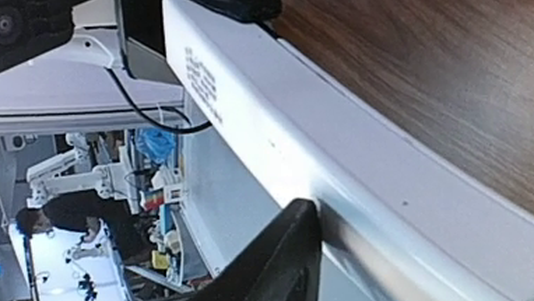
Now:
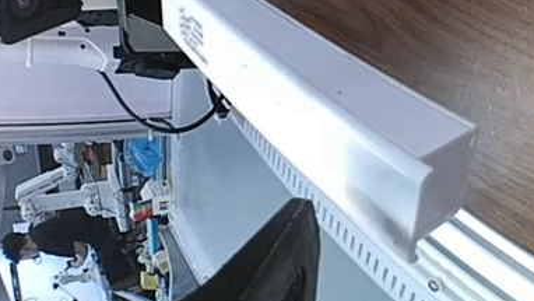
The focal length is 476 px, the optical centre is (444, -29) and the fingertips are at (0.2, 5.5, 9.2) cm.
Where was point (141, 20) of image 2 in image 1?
[142, 46]
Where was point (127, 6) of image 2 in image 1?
[126, 27]
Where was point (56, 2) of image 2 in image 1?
[43, 25]
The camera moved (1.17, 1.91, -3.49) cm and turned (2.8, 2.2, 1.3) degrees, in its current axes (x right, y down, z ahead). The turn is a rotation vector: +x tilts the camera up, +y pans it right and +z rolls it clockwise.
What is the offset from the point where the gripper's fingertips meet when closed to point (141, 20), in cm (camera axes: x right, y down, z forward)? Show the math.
Match in image 1: (142, 46)
Lens distortion: too large to triangulate
Depth ~ 19.3 cm
Right of the camera ~ -14.3 cm
Down from the camera ~ 2.3 cm
From the fingertips = (right, down, depth) - fingertips = (-14.3, 2.3, 19.3) - (0.2, 5.5, 9.2) = (-14.5, -3.2, 10.1) cm
Would closing now pinch that exact spot? no
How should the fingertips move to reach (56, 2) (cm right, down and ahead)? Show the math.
Match in image 1: (43, 25)
Lens distortion: too large to triangulate
Depth ~ 16.6 cm
Right of the camera ~ -17.7 cm
Down from the camera ~ 1.4 cm
From the fingertips = (right, down, depth) - fingertips = (-17.7, 1.4, 16.6) - (0.2, 5.5, 9.2) = (-17.9, -4.1, 7.4) cm
Would closing now pinch that exact spot? no
